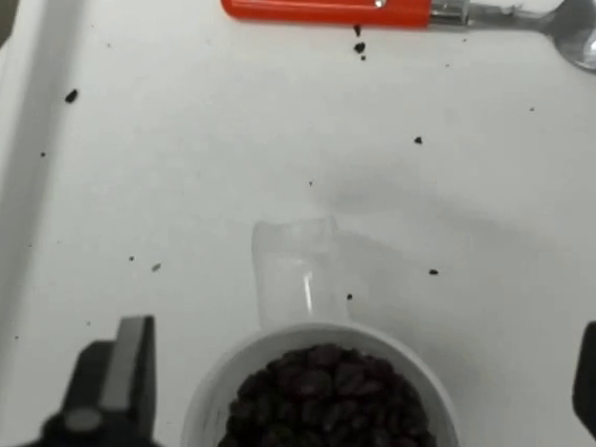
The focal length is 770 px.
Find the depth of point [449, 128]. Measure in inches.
Maybe 12.6 inches.
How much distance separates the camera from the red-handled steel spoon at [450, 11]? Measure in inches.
12.7 inches.
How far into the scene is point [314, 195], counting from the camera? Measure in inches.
12.6 inches from the camera.
